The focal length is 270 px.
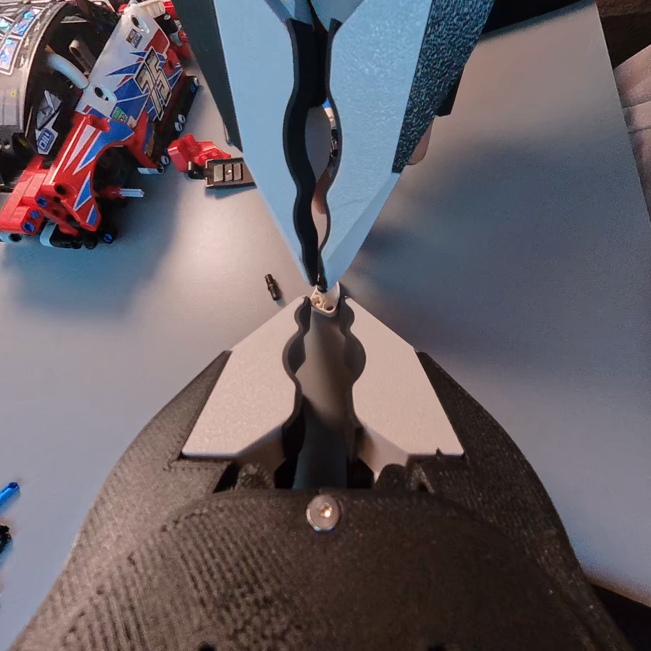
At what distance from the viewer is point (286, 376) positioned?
8.5 centimetres

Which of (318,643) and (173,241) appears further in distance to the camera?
(173,241)

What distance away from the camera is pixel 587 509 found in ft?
0.38

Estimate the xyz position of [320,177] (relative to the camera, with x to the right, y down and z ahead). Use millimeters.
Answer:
(-3, -82, 152)

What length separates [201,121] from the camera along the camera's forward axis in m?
0.21

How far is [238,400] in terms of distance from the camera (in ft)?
0.25

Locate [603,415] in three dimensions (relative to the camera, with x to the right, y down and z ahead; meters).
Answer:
(0.127, 0.041, 0.125)

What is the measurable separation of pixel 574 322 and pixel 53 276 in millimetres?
319

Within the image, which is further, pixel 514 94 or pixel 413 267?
pixel 514 94

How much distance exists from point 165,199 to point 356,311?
17.2 centimetres

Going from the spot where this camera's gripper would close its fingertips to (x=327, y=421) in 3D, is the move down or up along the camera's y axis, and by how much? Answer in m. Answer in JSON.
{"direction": "down", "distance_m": 0.063}

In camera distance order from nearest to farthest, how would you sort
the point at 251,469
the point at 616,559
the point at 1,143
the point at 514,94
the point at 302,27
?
1. the point at 251,469
2. the point at 302,27
3. the point at 616,559
4. the point at 1,143
5. the point at 514,94

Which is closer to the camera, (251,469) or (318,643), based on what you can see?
(318,643)

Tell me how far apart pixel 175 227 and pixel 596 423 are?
26.1 centimetres

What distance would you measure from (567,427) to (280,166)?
0.552ft

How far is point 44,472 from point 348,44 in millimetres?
237

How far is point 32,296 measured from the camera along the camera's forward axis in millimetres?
185

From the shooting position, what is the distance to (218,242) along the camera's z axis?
18.0 centimetres

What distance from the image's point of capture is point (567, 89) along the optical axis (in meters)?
0.18

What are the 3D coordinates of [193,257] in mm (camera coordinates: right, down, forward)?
(-86, -44, 179)

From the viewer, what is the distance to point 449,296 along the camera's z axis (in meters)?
0.15

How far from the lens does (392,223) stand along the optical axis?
0.550 ft

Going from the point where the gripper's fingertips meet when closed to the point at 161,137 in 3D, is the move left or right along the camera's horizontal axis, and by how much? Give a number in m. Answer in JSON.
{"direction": "left", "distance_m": 0.120}

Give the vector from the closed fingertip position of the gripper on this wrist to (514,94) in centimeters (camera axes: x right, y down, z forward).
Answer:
(12.7, -14.0, 3.1)

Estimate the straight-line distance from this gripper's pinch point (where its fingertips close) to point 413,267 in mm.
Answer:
55

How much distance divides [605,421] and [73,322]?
0.30 m

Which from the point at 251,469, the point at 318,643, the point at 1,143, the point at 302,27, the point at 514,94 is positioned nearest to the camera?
the point at 318,643
